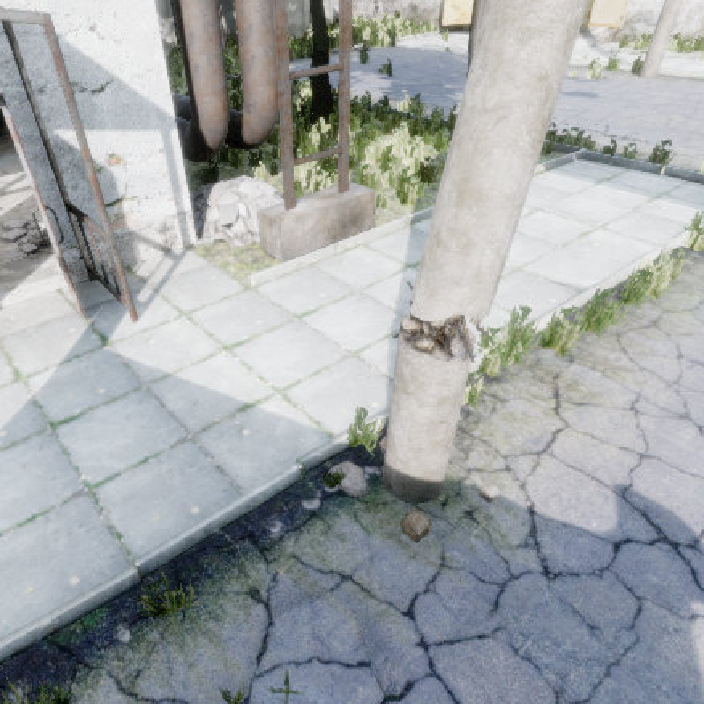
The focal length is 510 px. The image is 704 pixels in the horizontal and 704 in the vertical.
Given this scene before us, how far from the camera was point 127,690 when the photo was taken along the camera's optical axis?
9.13 ft

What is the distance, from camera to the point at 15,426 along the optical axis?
4.62 meters

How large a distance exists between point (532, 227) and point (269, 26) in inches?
193

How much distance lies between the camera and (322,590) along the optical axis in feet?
11.2

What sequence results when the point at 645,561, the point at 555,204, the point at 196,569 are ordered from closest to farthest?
1. the point at 196,569
2. the point at 645,561
3. the point at 555,204

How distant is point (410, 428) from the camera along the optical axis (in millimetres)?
3660

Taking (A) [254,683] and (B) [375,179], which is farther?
(B) [375,179]

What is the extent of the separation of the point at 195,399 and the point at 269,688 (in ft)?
9.54

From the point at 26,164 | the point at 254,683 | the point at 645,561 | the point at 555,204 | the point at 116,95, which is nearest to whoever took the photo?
the point at 254,683

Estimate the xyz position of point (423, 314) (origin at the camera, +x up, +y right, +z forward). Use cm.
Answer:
(21, 42, 326)

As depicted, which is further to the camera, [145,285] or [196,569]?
[145,285]

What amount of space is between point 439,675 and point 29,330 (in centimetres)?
587

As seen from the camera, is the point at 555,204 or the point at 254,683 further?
the point at 555,204

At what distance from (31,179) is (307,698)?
17.7 feet

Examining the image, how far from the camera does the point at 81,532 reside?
3.68m

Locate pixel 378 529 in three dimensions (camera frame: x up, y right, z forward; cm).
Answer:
(-137, 19, 385)

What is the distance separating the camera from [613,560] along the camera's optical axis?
12.3 feet

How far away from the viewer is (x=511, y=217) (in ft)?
9.65

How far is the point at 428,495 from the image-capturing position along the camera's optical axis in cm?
404

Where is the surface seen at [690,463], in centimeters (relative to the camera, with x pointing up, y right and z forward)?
(-97, 279, 455)

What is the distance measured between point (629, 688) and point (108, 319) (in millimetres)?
6189

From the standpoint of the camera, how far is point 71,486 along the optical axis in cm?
406

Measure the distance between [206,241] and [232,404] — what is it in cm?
398
